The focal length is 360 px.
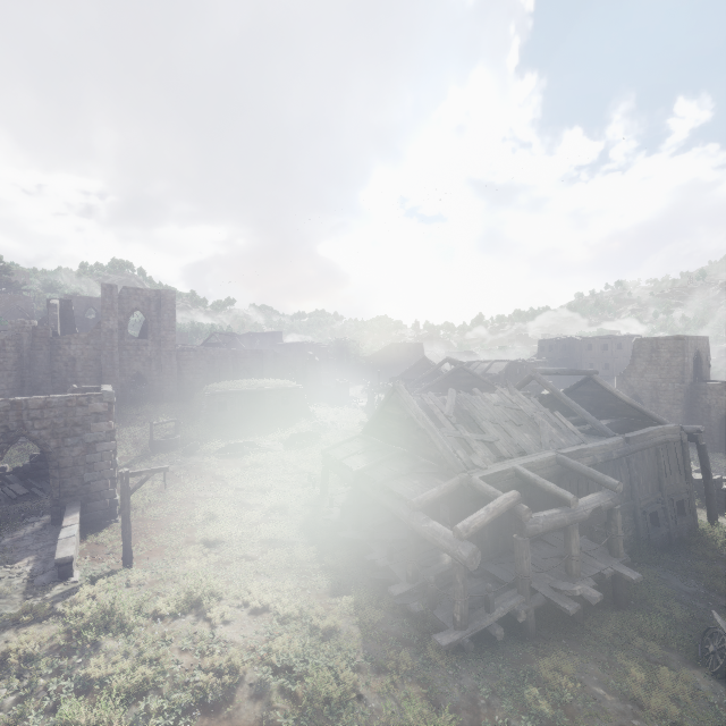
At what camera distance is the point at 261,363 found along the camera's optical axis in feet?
134

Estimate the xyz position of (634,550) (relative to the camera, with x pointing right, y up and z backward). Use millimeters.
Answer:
(12349, -8534, -16500)

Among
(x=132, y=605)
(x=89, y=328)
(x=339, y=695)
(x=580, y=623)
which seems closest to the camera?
(x=339, y=695)

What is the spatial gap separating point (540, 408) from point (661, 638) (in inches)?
370

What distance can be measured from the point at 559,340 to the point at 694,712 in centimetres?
5065

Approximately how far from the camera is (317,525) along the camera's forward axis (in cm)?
1722

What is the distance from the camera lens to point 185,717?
732 centimetres

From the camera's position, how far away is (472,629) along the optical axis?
10.0 metres

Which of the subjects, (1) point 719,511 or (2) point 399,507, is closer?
(2) point 399,507

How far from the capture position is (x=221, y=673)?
8.33 m

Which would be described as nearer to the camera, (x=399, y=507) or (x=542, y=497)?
(x=399, y=507)

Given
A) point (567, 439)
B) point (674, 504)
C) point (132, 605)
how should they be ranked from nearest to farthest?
1. point (132, 605)
2. point (567, 439)
3. point (674, 504)

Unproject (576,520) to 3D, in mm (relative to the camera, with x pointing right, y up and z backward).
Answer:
(7032, -5167, -11938)

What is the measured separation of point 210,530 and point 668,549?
21222 millimetres

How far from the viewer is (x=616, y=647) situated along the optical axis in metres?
10.6

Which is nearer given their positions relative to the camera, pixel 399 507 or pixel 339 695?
pixel 339 695

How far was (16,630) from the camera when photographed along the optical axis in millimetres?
8961

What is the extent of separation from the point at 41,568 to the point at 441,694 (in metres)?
12.7

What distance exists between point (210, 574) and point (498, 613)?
8.95 metres

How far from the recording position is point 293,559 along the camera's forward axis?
1407cm

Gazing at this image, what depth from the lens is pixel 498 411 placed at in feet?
57.3

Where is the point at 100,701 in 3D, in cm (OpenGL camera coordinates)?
(-502, -647, -693)

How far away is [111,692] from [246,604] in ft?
12.2
